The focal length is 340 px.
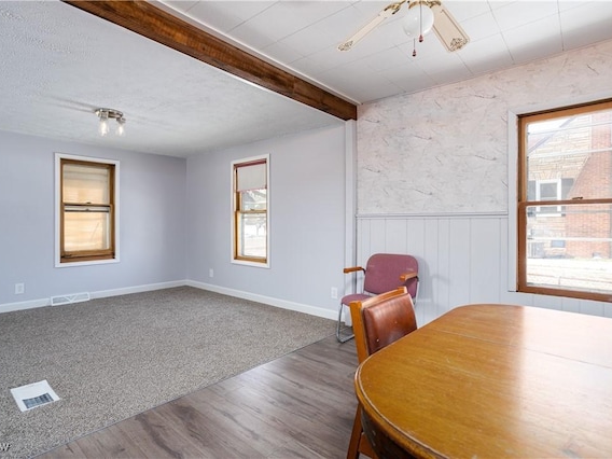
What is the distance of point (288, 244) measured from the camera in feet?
14.8

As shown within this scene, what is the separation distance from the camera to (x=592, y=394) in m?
0.88

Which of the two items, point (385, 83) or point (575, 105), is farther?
point (385, 83)

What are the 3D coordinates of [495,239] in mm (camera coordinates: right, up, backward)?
(1598, -87, -2909)

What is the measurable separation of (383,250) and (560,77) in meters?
2.01

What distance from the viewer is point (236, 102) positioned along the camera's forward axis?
331cm

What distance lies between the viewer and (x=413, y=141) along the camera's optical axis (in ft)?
10.9

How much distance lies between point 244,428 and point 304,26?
2446mm

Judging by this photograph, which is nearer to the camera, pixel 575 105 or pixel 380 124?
pixel 575 105

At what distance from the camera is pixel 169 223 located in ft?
19.1

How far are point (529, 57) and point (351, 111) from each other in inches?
61.8

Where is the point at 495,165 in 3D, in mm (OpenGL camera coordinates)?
(1588, 540, -2891)

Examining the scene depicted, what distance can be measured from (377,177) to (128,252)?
408 centimetres

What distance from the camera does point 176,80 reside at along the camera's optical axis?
2.77m

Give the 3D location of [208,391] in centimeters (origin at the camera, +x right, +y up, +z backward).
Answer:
(-67, -111, -227)

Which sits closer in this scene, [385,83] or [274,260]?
[385,83]

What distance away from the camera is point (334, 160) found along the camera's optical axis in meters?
4.01

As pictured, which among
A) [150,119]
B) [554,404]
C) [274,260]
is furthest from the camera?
[274,260]

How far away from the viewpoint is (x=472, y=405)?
2.67 ft

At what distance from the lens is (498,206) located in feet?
9.48

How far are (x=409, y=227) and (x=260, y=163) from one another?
246 centimetres

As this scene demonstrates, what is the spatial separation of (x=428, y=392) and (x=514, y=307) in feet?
3.76

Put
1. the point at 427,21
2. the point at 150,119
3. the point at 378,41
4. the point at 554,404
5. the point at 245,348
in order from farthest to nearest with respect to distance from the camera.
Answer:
the point at 150,119 > the point at 245,348 > the point at 378,41 > the point at 427,21 > the point at 554,404
